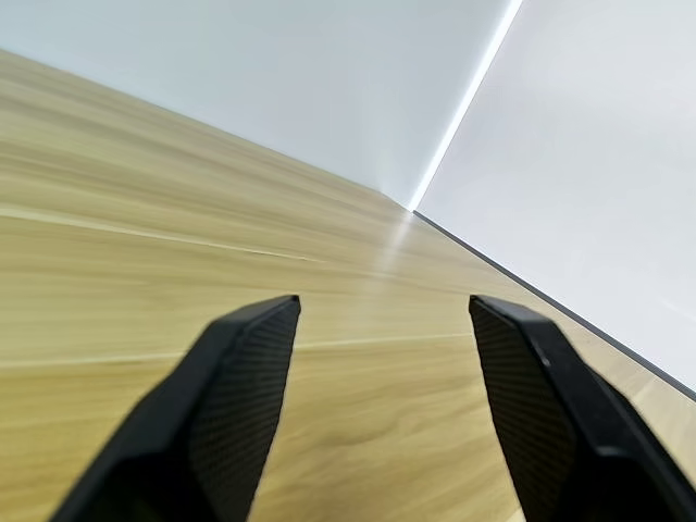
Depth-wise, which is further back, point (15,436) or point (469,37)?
point (469,37)
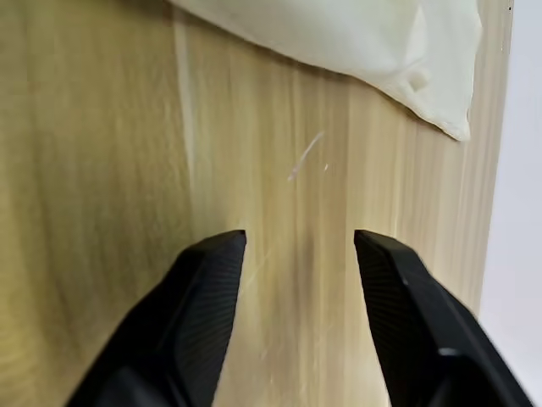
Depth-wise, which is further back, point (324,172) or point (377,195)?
point (377,195)
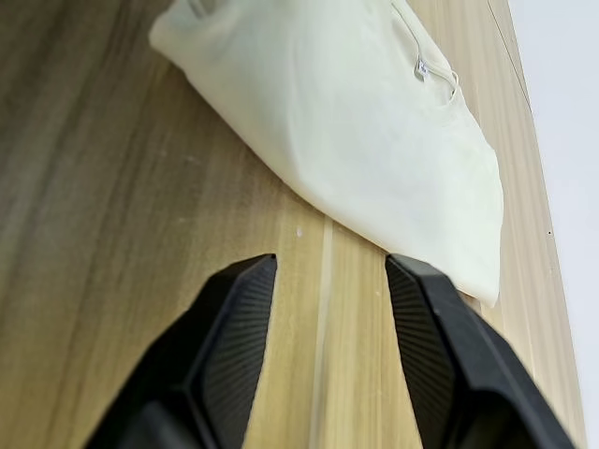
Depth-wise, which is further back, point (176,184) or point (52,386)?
point (176,184)
